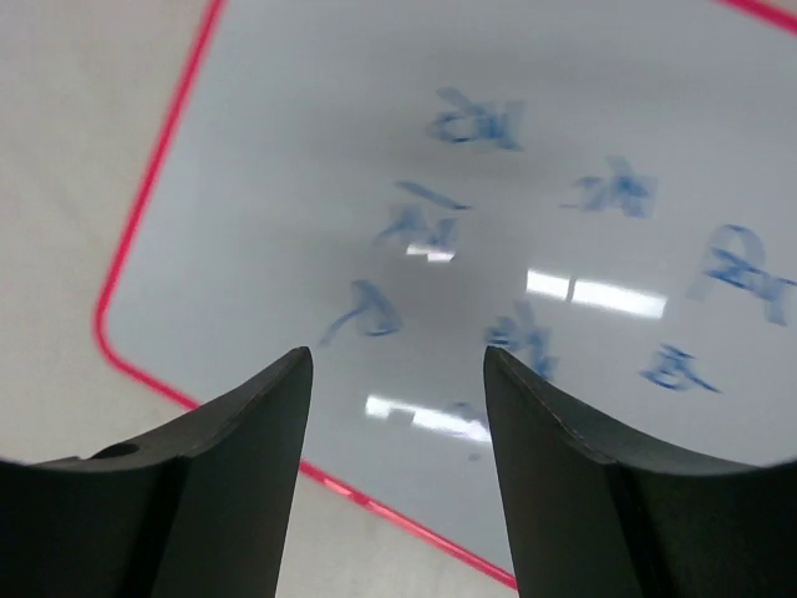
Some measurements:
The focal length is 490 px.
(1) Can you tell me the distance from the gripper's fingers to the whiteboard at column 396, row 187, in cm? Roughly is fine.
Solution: 11 cm in a straight line.
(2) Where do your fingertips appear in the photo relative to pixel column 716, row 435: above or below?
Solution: The fingertips appear above pixel column 716, row 435 in the photo.
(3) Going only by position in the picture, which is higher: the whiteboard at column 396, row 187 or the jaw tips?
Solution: The whiteboard at column 396, row 187 is higher in the picture.
